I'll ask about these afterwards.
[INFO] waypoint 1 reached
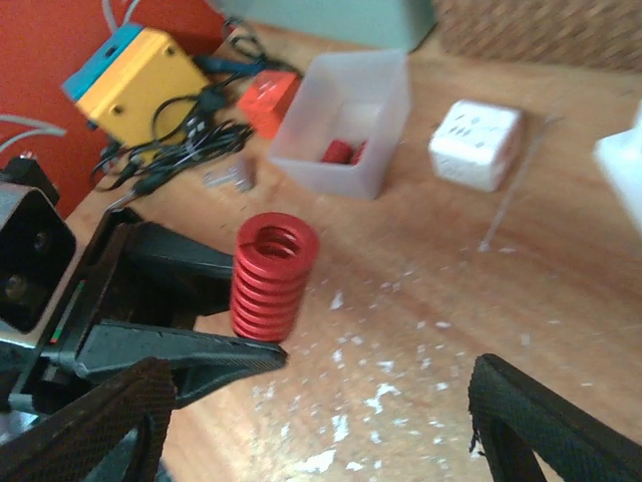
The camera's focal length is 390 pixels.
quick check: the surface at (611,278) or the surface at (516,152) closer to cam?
The surface at (611,278)
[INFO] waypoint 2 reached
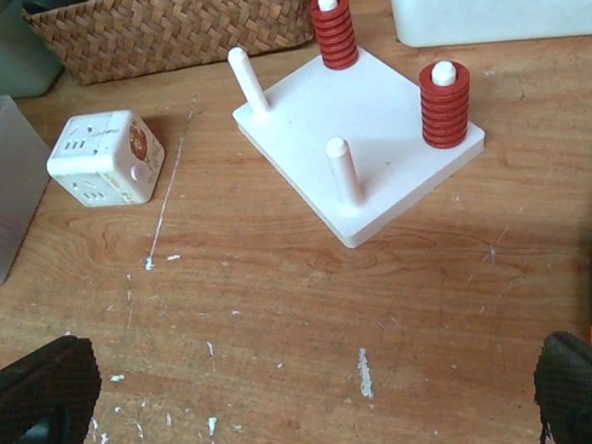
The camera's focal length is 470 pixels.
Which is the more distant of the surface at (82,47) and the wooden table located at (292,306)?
The surface at (82,47)
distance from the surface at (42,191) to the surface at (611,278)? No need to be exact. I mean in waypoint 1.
14 inches
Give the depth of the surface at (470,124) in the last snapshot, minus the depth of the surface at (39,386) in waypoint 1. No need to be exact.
6 inches
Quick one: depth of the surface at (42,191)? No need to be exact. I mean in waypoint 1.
6 inches
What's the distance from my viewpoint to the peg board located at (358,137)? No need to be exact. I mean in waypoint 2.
13 inches
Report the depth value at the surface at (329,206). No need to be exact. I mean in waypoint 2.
12 inches
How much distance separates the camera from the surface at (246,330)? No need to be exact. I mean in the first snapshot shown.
6 inches
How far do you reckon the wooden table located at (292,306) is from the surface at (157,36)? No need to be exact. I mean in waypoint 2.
11 inches
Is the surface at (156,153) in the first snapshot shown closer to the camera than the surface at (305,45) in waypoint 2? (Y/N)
N
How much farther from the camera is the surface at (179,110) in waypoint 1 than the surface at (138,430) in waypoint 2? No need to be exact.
11 inches
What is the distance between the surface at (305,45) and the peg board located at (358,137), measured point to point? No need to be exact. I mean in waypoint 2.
6 inches
